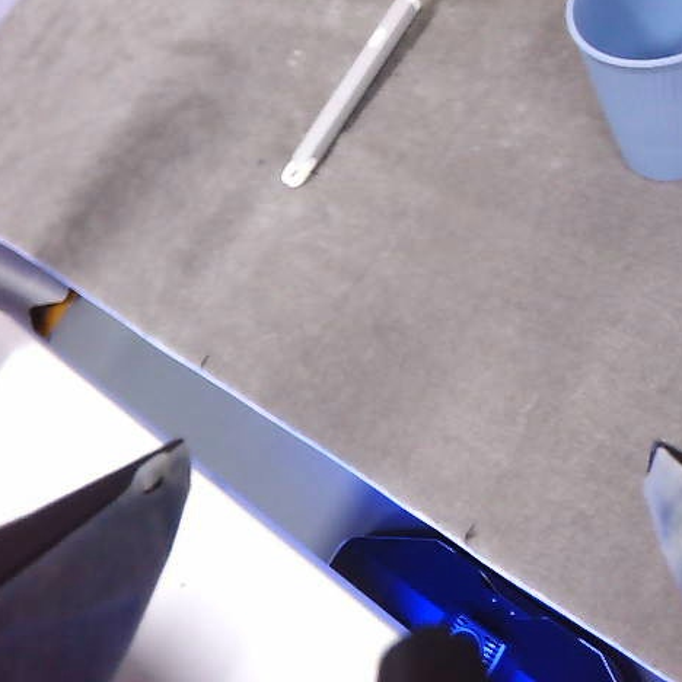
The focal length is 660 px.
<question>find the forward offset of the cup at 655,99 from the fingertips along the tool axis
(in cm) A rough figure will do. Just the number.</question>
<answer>20</answer>
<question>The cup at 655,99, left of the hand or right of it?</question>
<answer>right</answer>
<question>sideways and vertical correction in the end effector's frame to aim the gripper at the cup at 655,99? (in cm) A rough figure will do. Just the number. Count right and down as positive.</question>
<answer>10, -6</answer>
